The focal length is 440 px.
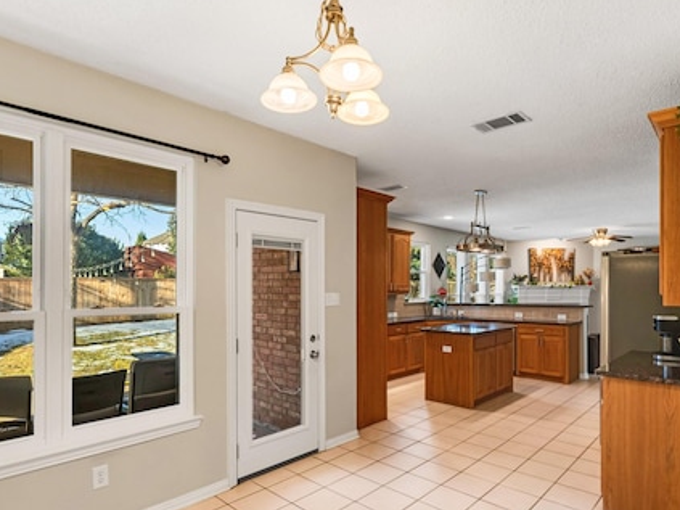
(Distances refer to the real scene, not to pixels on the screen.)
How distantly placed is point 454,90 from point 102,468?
123 inches

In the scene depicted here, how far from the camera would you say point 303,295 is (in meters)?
3.67

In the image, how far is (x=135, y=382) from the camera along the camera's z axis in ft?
8.95

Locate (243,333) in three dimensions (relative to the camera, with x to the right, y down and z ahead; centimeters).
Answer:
(-71, 59, 323)

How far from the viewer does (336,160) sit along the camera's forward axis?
406 cm

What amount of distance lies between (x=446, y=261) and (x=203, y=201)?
694cm

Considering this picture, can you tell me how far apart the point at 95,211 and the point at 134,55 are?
89 centimetres

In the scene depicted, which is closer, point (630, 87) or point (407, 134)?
point (630, 87)

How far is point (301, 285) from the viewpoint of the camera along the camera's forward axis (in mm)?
3680

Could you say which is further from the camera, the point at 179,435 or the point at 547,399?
the point at 547,399

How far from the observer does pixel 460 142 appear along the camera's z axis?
12.5ft

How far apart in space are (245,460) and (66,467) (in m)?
1.18

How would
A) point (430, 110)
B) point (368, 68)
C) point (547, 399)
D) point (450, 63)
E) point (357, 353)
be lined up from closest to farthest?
point (368, 68) → point (450, 63) → point (430, 110) → point (357, 353) → point (547, 399)

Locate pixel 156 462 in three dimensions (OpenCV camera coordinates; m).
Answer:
(-1.15, 1.31, 2.69)

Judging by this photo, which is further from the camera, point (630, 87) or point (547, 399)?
point (547, 399)

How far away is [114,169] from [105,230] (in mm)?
384

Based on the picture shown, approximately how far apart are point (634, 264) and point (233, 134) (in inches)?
148

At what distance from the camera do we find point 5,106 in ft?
7.59

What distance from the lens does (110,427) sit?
256 centimetres

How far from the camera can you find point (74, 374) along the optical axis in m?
2.48

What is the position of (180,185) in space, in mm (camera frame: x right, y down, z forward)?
(-1054, -447, 2991)

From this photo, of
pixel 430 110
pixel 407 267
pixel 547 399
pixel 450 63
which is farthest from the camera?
pixel 407 267

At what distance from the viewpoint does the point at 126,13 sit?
2129 millimetres
